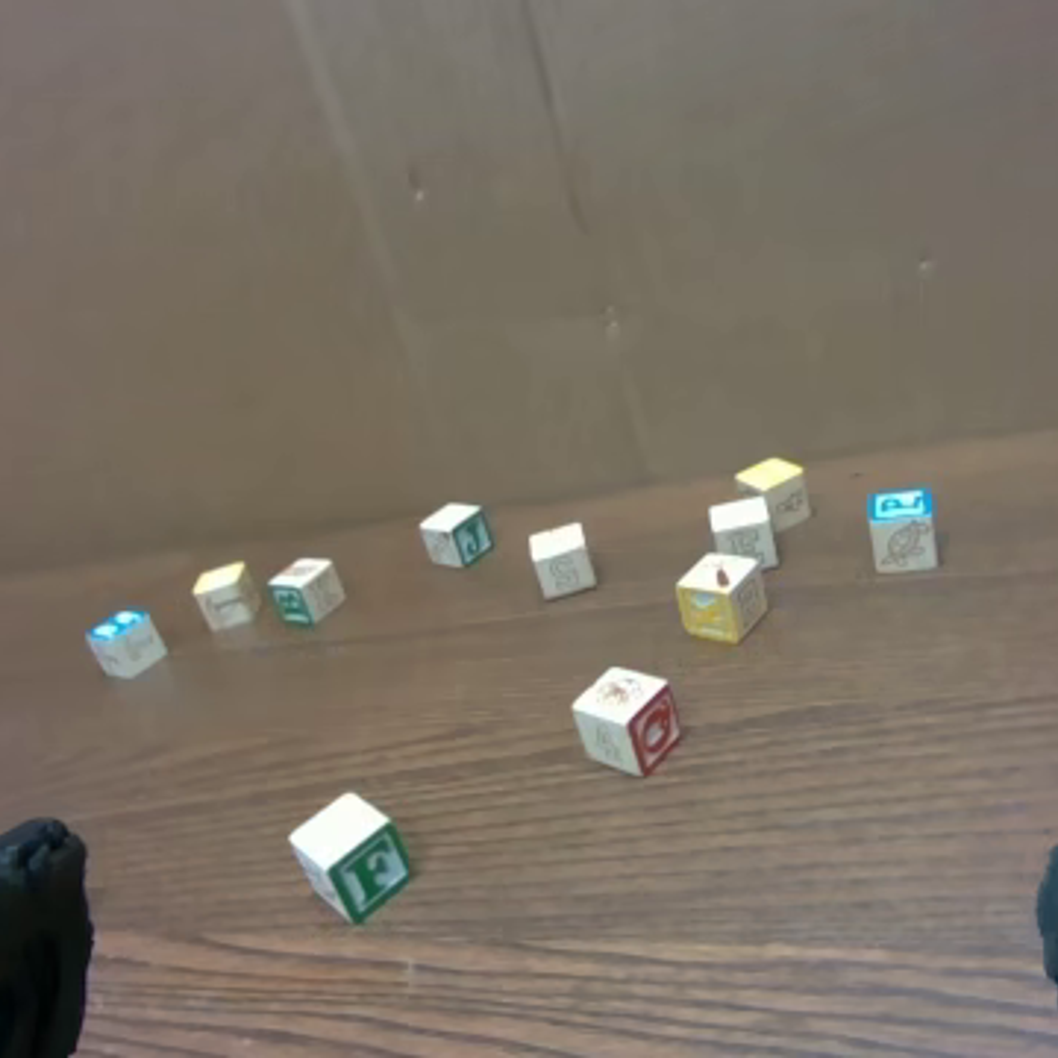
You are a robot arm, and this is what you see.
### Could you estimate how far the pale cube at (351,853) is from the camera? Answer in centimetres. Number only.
34.8

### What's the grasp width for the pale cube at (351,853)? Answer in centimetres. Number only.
3.5

